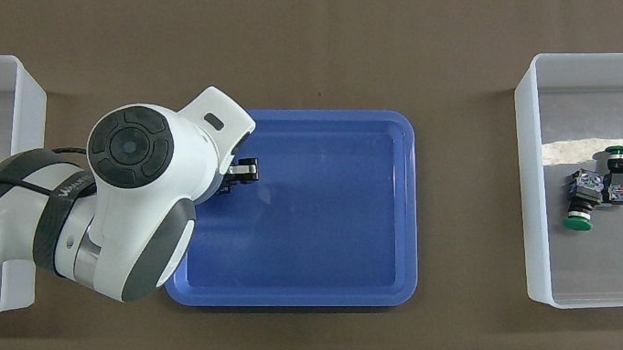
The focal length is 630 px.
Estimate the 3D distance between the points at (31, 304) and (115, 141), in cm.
43.1
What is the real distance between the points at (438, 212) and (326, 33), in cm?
31.0
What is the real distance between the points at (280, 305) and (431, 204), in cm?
25.4
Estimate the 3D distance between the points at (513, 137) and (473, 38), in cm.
16.0
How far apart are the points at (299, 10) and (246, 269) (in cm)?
38.8
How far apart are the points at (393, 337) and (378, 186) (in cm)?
21.1
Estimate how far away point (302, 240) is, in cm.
87.5
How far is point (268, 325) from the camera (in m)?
0.86
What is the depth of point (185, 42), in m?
0.92
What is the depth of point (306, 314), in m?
0.86
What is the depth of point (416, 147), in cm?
88.1
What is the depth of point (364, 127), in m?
0.89
